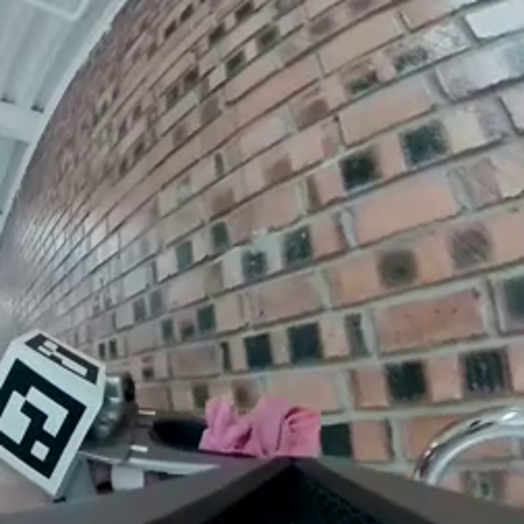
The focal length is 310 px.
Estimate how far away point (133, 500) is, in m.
0.069
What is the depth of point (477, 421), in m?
0.199
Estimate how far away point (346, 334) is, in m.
0.351
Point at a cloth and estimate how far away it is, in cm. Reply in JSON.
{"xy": [259, 427], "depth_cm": 20.5}
